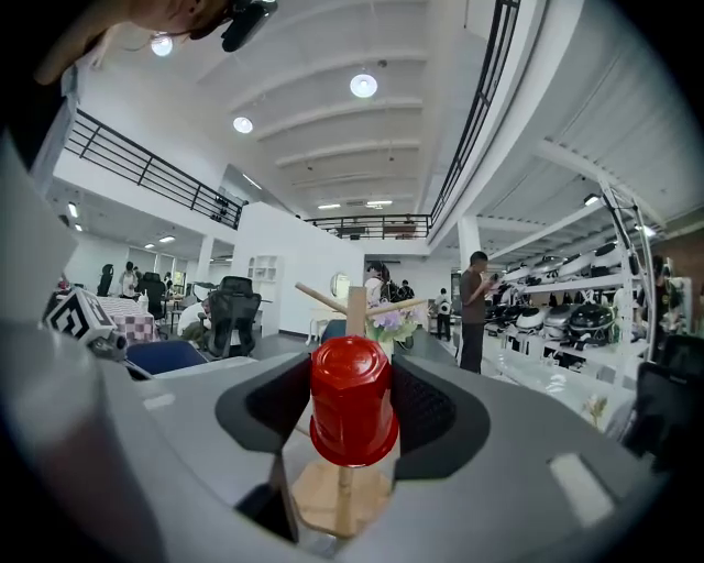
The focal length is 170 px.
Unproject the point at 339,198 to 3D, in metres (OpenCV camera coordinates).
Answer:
(-0.670, -3.902, 8.154)

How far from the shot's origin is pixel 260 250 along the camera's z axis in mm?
4157

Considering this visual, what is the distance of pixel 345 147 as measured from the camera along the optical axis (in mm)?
5155

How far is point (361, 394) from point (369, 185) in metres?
8.123

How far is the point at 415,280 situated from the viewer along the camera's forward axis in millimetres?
5190

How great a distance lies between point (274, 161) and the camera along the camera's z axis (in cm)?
576.2

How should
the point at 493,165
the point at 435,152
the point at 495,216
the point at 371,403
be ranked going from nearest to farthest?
the point at 371,403
the point at 493,165
the point at 495,216
the point at 435,152

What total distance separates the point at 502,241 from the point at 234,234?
754.3 cm

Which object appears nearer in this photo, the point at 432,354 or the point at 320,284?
the point at 432,354

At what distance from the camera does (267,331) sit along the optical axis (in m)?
3.505

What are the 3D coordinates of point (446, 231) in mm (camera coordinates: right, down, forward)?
(1922, -874, 3105)

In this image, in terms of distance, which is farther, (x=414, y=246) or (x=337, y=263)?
(x=414, y=246)

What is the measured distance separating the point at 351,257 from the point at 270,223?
2.528m

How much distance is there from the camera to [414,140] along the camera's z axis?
182.51 inches

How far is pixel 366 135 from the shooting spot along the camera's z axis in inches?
184.34

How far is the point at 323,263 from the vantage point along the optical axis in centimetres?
374.7

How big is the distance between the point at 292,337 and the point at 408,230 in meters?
4.556
